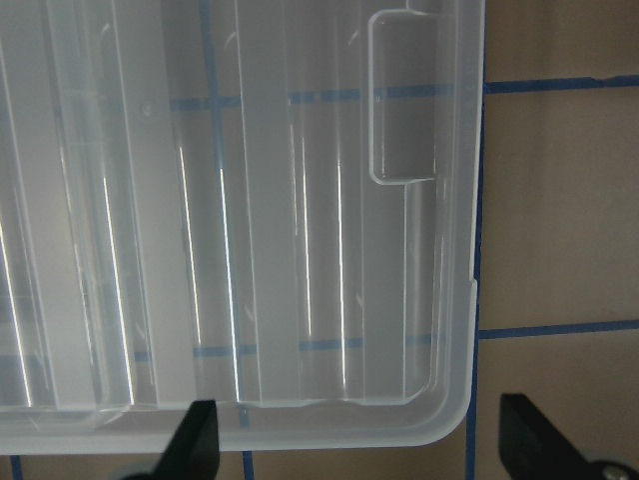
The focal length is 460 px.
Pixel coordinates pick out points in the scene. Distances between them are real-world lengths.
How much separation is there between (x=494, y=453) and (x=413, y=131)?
0.357 metres

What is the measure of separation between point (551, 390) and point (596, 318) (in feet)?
0.291

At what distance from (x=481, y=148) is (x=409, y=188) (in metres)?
0.082

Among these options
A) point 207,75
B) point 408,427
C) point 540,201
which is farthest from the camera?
point 540,201

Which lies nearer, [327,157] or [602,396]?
[327,157]

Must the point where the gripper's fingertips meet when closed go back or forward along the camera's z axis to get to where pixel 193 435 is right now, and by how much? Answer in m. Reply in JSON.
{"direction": "back", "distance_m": 0.037}

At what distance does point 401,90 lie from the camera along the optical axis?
16.07 inches

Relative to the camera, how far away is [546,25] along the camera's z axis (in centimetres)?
41.0

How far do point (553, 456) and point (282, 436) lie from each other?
9.01 inches

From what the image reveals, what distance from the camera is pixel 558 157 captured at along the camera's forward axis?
0.436 metres

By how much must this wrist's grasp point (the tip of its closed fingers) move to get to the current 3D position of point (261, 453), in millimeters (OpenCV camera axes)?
(-76, 170, 335)

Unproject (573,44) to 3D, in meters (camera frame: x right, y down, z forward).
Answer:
(0.226, -0.175, 0.414)

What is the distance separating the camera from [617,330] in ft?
1.563

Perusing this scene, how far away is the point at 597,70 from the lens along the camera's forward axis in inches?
16.52

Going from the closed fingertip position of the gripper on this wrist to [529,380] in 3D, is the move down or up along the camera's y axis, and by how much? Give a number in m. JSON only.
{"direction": "down", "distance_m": 0.089}

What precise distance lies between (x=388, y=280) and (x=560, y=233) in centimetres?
17.6

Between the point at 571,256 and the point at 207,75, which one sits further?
the point at 571,256

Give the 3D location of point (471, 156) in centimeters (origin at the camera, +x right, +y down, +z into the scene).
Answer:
(8.3, -4.6, 25.7)

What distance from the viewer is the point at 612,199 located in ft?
1.463

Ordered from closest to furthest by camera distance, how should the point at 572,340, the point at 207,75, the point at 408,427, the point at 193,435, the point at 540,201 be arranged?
the point at 193,435, the point at 408,427, the point at 207,75, the point at 540,201, the point at 572,340

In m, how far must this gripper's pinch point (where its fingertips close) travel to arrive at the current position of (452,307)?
0.138

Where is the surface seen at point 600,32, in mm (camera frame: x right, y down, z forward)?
(249, -186, 412)

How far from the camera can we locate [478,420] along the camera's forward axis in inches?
19.46

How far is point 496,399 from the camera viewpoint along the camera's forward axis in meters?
0.490

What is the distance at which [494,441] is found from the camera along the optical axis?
501 mm

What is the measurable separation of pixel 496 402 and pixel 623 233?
21.3cm

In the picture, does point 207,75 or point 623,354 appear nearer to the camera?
point 207,75
